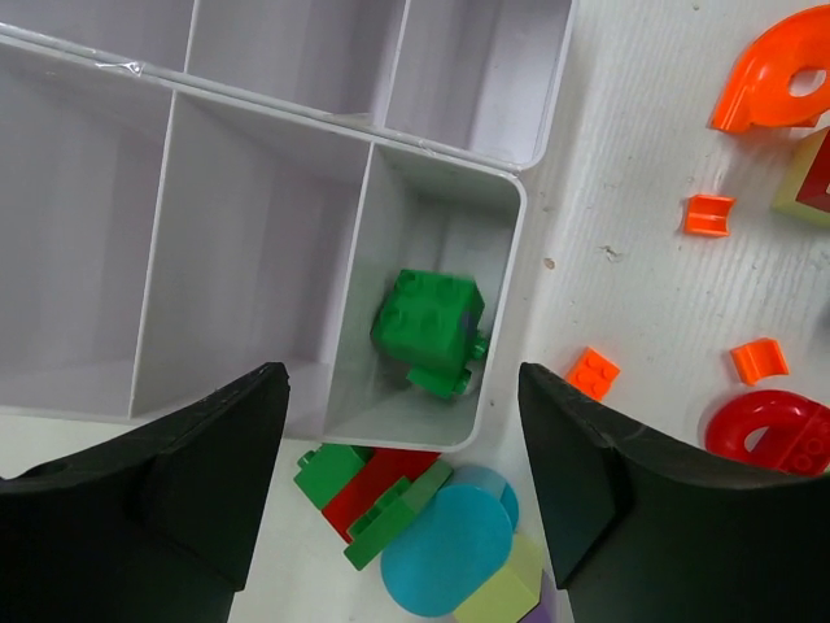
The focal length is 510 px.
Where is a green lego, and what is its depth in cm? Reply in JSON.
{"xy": [327, 467], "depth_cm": 22.3}
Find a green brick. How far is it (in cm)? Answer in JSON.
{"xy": [396, 509], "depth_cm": 18.3}
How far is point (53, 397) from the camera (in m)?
0.146
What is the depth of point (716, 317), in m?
0.223
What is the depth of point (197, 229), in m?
0.155
